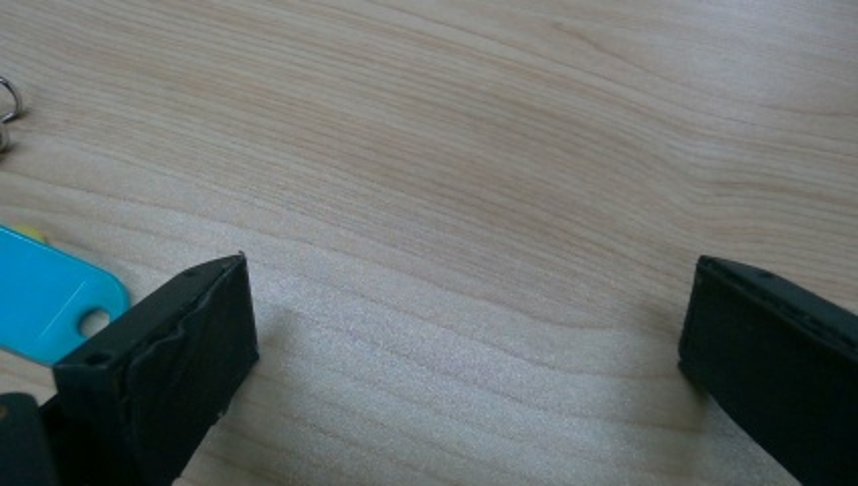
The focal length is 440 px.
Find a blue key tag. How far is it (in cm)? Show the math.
Position in the image: (45, 294)
Edge pixels: (26, 358), (70, 253)
Span in the image = √((70 − 26)² + (358 − 253)²) = 114 px
Actual span ≈ 2.3 cm
Depth = focal length × actual span / span in the image = 440 × 2.3 / 114 = 8.9 cm
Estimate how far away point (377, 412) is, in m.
0.09
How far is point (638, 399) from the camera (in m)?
0.09
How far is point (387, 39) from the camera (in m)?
0.14
